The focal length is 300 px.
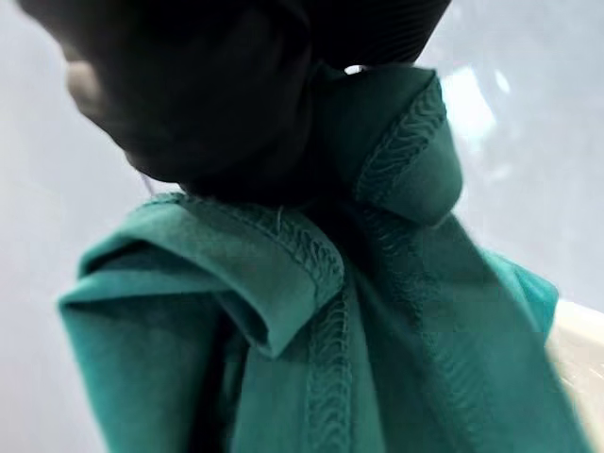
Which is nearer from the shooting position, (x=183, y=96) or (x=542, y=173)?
(x=183, y=96)

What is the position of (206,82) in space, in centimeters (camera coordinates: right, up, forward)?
(-1.7, 3.2, 6.1)

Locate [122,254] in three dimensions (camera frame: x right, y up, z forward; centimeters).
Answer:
(-3.9, -0.3, 7.2)

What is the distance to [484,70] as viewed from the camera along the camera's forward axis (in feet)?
1.20

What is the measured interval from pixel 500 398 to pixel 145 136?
10.8 cm

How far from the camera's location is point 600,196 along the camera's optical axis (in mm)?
348

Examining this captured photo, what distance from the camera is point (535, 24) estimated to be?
1.142ft

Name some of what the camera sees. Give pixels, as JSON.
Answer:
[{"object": "teal cloth", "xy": [311, 311]}]

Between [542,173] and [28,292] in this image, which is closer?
[542,173]

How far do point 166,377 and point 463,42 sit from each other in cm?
47.4

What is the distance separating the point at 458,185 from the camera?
0.08 meters

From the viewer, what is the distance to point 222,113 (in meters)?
0.07

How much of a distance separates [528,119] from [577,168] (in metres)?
0.08

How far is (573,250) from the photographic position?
35.8 cm

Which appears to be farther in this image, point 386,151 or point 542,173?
point 542,173

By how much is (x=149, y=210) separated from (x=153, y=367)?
3.9 centimetres

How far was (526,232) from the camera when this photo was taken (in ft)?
1.21

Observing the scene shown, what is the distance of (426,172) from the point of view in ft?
0.22
